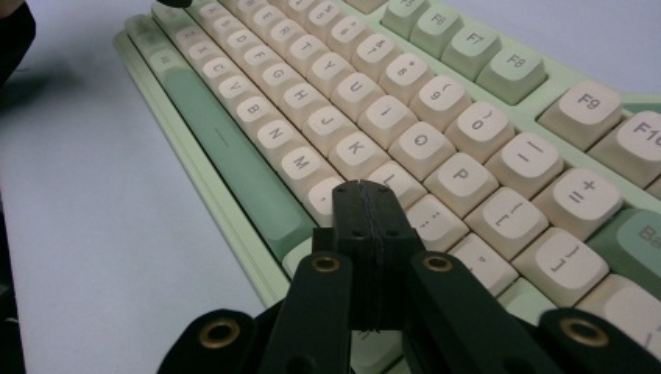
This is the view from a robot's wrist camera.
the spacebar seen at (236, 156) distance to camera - 0.136m
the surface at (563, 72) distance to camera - 0.127m
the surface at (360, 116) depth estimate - 0.136m
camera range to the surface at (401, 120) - 0.127m
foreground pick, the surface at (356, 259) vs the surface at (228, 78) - the surface at (356, 259)
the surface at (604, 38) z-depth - 0.171m
